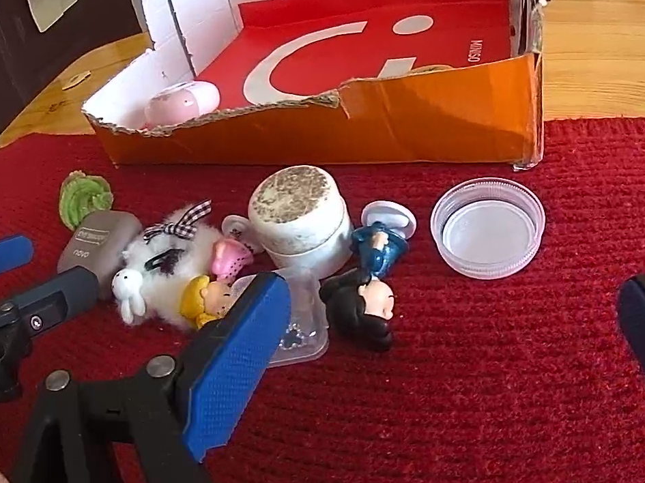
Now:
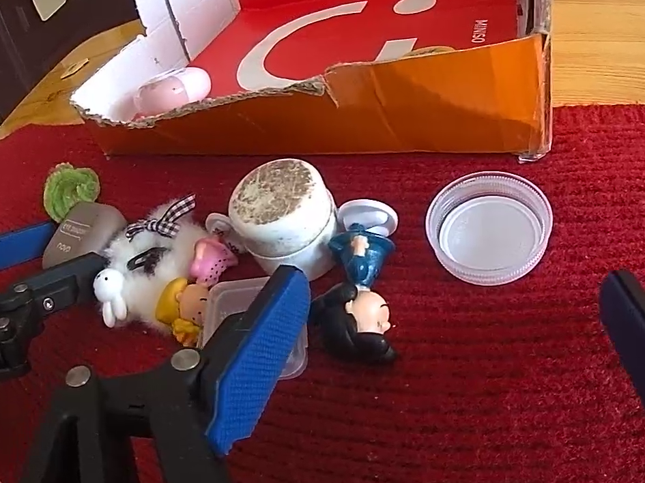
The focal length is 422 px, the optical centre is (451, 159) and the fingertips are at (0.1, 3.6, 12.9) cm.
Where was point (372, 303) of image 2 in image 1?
[380, 291]
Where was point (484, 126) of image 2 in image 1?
[481, 138]
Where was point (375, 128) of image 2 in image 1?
[381, 139]
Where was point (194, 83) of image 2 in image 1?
[204, 96]
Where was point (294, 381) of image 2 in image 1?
[310, 366]
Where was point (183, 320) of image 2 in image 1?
[208, 314]
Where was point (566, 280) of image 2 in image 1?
[558, 273]
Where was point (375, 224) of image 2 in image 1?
[393, 222]
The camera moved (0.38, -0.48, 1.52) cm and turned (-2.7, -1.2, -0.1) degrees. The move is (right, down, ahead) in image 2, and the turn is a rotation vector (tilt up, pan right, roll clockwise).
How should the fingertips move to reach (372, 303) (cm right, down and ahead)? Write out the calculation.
Match in image 1: (380, 291)
Lens distortion: small
Without the rotation = (380, 291) rotated by (2.7, 1.2, 0.1) degrees = (390, 269)
Disparity in y = 269 − 303 = -34 px
Pixels from centre = 269 − 159 = 110 px
Depth = (focal length × move down − pixels from centre × move ahead) ÷ disparity = (422 × (-0.48) − 110 × 1.52) ÷ (-34) = (-202.56 − 167.2) ÷ (-34) = -369.76 ÷ (-34) = 10.9 cm
Right of the camera ≈ -2.2 cm
Down from the camera ≈ 3.9 cm
From the fingertips = (right, down, depth) − fingertips = (-2.2, 3.9, 10.9) − (0.1, 3.6, 12.9) = (-2.3, 0.3, -2.0) cm
Would the fingertips close on that exact spot? maybe
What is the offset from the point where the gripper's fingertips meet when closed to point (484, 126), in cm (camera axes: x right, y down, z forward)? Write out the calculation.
Match in image 1: (481, 138)
Lens distortion: small
Without the rotation = (481, 138) rotated by (2.7, 1.2, 0.1) degrees = (490, 118)
Disparity in y = 118 − 126 = -8 px, too small to triangulate
Depth by eye ≈ 15.8 cm
Right of the camera = (x − centre x) × depth ÷ focal length = (484 − 451) × 15.8 ÷ 422 = 1.2 cm
Down from the camera = (y − centre y) × depth ÷ focal length = (126 − 159) × 15.8 ÷ 422 = -1.2 cm
From the fingertips = (right, down, depth) − fingertips = (1.2, -1.2, 15.8) − (0.1, 3.6, 12.9) = (1.1, -4.8, 2.9) cm
Would the fingertips close on that exact spot? no
